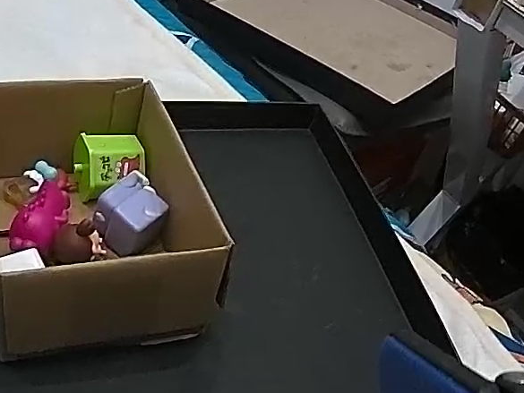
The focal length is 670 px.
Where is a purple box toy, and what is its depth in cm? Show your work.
Location: (132, 214)
Endpoints: (103, 237), (158, 194)
Span in pixels = √((158 - 103)² + (237 - 194)²) = 70 px
Actual span ≈ 5.5 cm
Depth = focal length × actual span / span in pixels = 670 × 5.5 / 70 = 52.6 cm
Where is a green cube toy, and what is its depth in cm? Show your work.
Location: (110, 160)
Endpoints: (72, 167), (141, 167)
Span in pixels = 141 - 72 = 69 px
Actual span ≈ 5.8 cm
Depth = focal length × actual span / span in pixels = 670 × 5.8 / 69 = 56.3 cm
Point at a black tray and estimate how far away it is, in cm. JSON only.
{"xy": [296, 260], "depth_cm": 57.3}
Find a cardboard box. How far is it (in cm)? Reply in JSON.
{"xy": [113, 296], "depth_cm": 41.9}
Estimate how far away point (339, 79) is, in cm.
78.4
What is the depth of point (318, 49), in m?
0.899
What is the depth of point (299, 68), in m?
0.819
